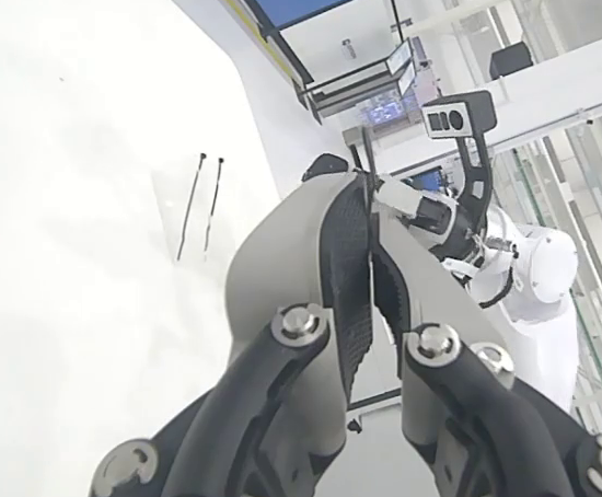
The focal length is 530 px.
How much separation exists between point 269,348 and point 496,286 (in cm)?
41.0

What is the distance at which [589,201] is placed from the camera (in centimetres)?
507.0

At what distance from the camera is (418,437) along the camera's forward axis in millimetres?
91

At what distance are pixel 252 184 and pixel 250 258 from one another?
600 mm

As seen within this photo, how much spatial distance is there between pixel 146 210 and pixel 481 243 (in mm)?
293

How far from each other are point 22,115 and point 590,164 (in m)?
5.642

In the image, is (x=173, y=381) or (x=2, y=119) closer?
(x=2, y=119)

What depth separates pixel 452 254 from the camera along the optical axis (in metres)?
0.429

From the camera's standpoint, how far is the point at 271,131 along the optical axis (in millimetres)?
2826

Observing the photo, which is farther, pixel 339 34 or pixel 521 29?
pixel 521 29

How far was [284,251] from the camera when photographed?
0.107 m

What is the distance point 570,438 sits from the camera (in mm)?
74

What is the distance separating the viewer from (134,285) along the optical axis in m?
0.395

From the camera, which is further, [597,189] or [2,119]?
[597,189]

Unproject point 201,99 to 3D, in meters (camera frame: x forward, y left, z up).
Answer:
(0.632, 0.123, 0.190)

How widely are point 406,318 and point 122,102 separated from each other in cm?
42.8

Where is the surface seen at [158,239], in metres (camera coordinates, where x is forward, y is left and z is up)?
(0.447, 0.122, 0.009)

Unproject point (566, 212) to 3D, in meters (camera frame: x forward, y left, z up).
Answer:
(5.075, -2.920, 0.388)

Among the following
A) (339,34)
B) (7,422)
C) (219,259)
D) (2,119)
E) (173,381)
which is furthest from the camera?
(339,34)

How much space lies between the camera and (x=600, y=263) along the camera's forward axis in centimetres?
496.2

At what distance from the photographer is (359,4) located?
326.2 centimetres

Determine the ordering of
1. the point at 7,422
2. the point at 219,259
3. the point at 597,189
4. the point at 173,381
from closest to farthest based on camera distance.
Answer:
the point at 7,422 < the point at 173,381 < the point at 219,259 < the point at 597,189

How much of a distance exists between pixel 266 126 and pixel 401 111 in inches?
87.09
